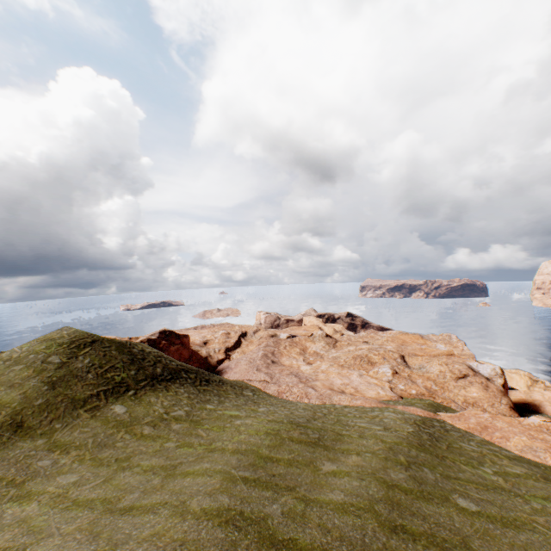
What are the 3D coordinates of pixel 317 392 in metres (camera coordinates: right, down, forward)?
(4.89, 13.66, 32.25)

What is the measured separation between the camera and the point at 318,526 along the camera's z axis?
8.63m

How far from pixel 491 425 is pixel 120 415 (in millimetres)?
29330

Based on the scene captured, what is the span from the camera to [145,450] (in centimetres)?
1528

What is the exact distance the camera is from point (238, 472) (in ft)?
39.8

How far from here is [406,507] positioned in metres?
10.7

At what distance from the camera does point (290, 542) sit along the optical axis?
7.59 meters

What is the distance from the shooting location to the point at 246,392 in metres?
32.7

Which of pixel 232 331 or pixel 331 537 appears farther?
pixel 232 331

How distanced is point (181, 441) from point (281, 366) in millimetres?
28720

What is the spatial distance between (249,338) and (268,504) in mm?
63681

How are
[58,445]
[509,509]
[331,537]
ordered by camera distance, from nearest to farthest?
[331,537]
[509,509]
[58,445]

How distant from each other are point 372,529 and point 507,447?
61.0 feet

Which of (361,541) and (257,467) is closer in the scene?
(361,541)

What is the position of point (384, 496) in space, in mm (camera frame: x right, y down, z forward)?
(4395, 8911, 11117)

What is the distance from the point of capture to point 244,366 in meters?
49.7

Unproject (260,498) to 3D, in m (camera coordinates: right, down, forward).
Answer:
(-0.54, 7.95, 9.80)

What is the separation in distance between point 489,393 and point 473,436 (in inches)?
676

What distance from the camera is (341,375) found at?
39000 millimetres

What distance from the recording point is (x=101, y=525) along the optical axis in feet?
27.7

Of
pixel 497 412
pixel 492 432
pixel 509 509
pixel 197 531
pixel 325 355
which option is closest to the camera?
pixel 197 531

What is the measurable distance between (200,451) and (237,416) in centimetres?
676

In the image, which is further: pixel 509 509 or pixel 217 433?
pixel 217 433
